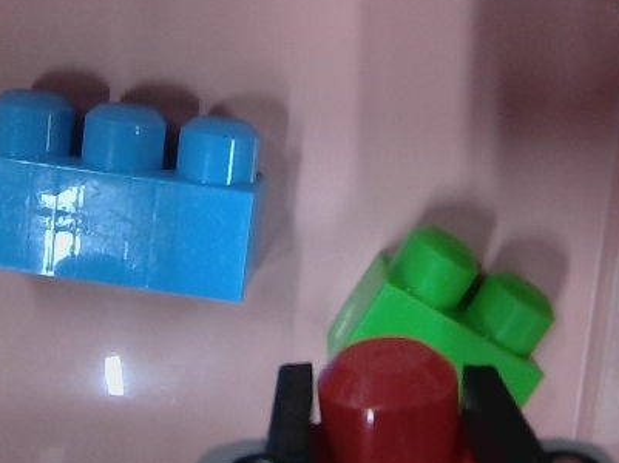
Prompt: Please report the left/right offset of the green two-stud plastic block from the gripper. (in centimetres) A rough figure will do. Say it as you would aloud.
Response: two centimetres right

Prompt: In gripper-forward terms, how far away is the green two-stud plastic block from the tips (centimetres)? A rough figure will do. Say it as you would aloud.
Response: eight centimetres

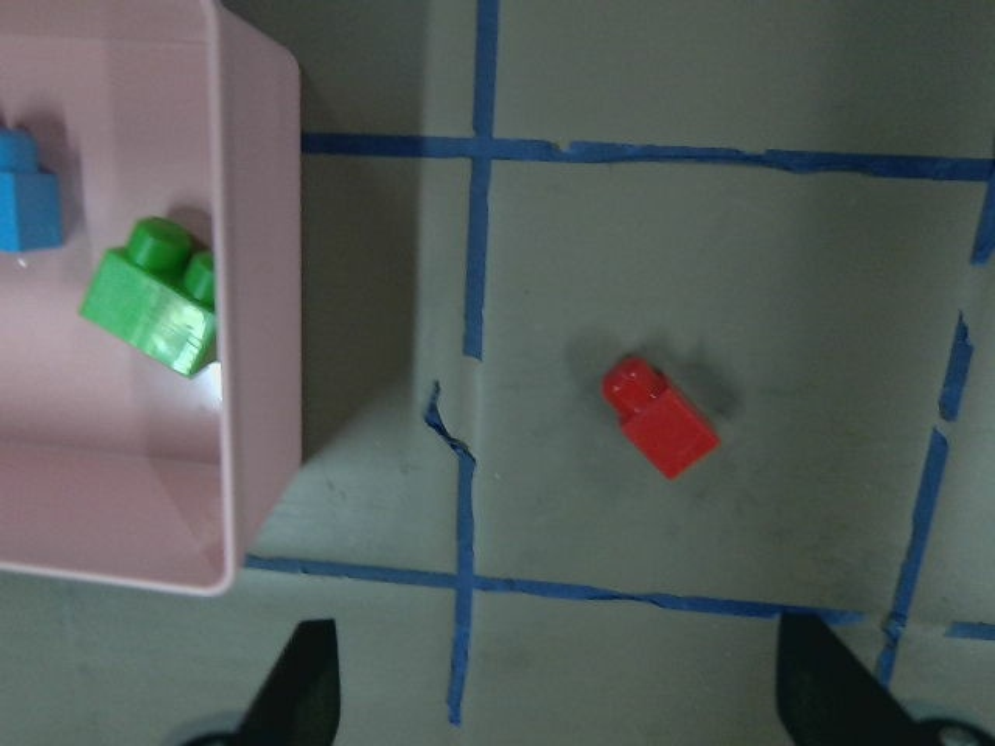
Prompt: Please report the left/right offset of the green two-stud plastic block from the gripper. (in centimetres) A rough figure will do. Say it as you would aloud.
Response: eighteen centimetres left

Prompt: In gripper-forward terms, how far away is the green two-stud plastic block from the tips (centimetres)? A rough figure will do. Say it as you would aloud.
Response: nineteen centimetres

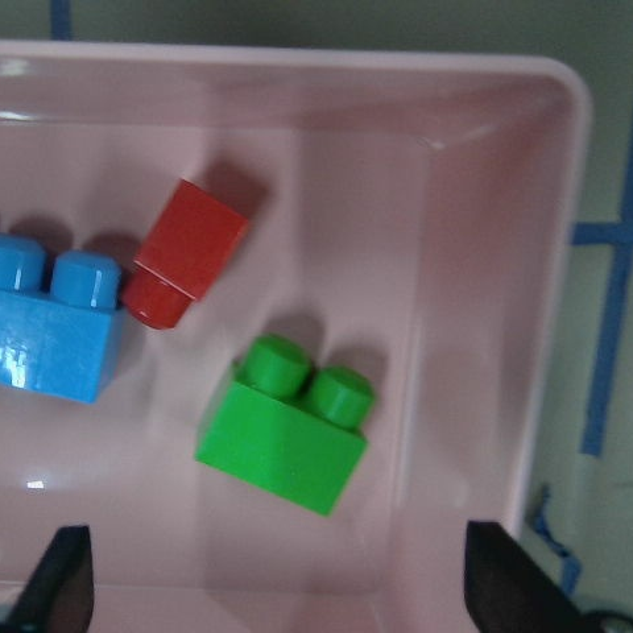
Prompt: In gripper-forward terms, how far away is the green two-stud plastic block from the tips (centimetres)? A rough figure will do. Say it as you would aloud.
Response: nine centimetres

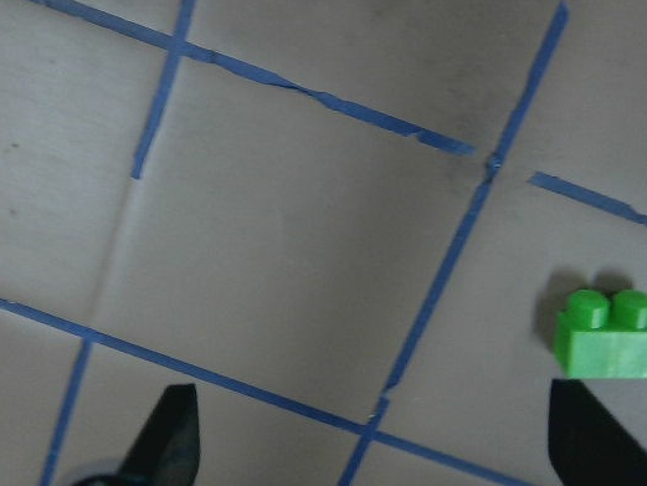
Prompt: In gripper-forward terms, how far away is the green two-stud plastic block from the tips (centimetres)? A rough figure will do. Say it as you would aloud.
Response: twenty-four centimetres

